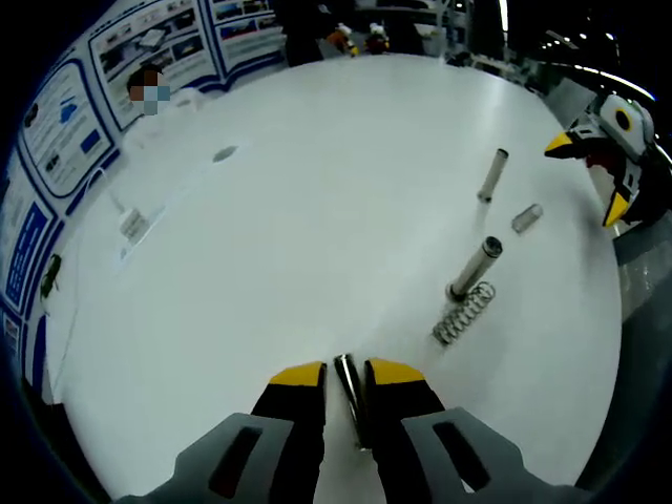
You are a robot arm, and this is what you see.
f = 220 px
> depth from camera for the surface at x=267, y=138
0.289 m
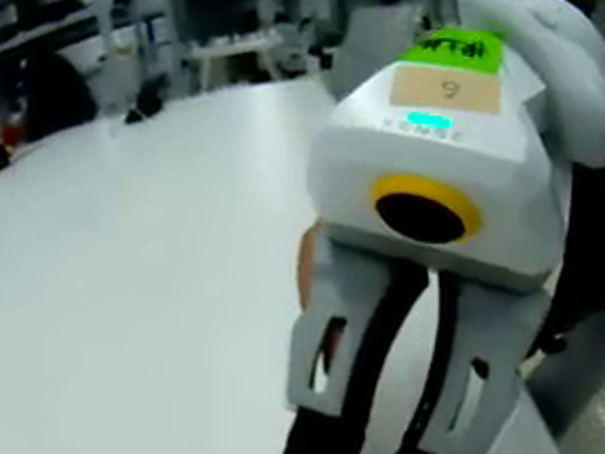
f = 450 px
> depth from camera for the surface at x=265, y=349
0.321 m
